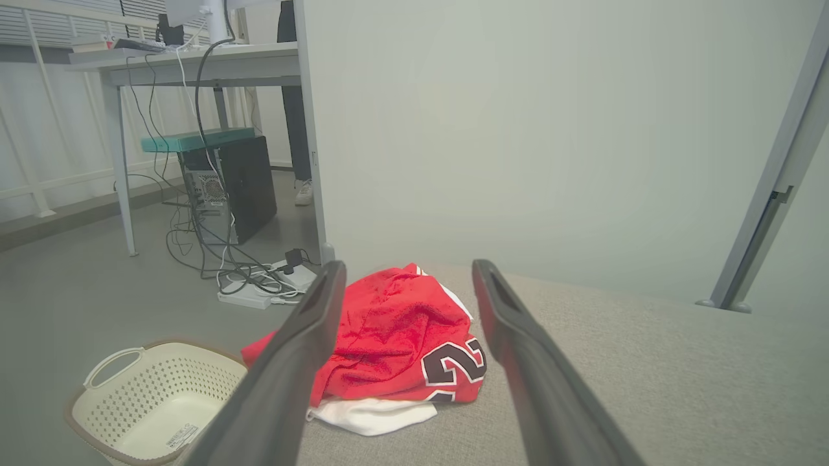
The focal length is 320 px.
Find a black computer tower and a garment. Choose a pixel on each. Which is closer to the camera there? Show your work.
Black computer tower: pixel (240, 160), depth ≈ 159.9 cm
Garment: pixel (407, 356), depth ≈ 29.9 cm
Comparison: 29.9 < 159.9
Closer to the camera: garment
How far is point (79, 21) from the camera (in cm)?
182.3
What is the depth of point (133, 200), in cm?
212.7
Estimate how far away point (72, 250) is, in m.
1.590
